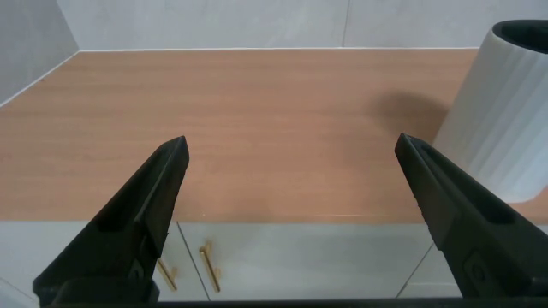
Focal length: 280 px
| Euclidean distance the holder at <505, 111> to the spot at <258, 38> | 0.635 meters. |
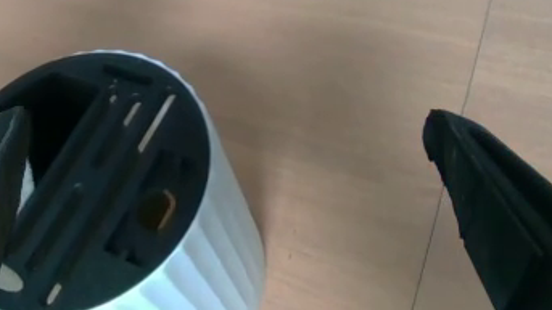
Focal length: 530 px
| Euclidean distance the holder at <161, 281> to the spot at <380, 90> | 0.321 meters. |
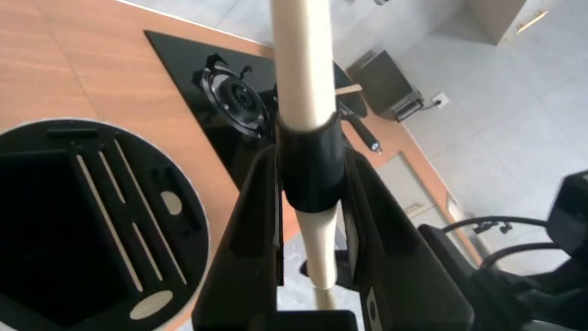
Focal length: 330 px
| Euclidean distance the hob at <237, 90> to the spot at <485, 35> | 1.628 meters. |
